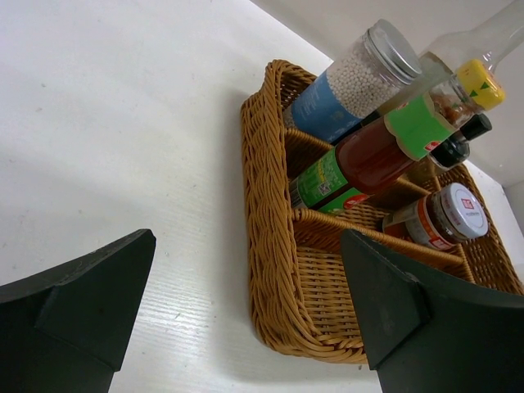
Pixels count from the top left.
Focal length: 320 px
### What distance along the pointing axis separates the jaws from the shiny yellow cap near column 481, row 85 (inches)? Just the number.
3.6

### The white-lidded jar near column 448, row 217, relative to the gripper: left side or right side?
right

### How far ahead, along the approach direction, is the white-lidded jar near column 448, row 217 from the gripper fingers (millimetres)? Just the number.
112

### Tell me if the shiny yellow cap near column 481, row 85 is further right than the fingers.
Yes.

